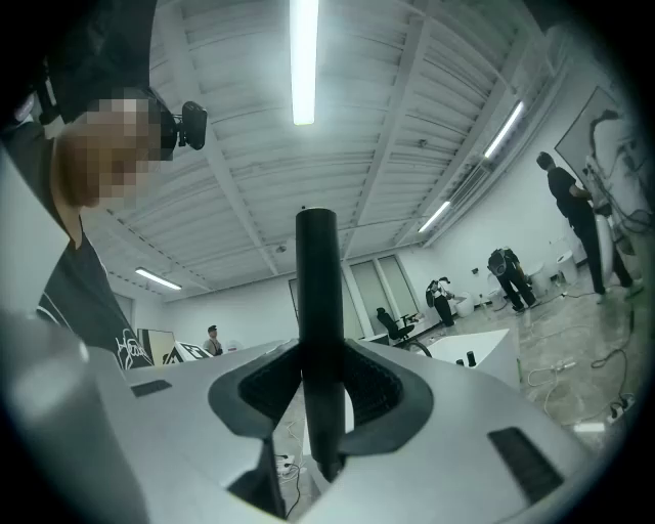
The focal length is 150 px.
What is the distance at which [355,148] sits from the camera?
1548 millimetres

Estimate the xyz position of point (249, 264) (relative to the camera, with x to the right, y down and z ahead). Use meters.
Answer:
(-1.650, 0.026, 3.156)

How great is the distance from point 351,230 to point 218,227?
235.5cm

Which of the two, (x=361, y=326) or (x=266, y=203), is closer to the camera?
(x=266, y=203)

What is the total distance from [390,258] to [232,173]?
4.267 metres

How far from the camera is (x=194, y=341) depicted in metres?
2.861

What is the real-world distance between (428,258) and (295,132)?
188.19 inches

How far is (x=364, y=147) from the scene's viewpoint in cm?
155.7

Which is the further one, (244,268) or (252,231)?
(244,268)

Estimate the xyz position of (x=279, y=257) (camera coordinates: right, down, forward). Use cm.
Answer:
(-98.9, -13.0, 328.5)

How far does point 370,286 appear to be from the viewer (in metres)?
3.984

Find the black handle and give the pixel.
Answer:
(319,338)

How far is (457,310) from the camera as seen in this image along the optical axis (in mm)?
3122

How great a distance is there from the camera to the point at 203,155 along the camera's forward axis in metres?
1.068

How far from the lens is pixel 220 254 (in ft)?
8.280

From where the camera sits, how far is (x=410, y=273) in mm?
4075

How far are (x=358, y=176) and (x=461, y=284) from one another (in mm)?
4103

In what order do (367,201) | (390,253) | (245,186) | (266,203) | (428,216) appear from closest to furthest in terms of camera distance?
(245,186) < (266,203) < (367,201) < (428,216) < (390,253)
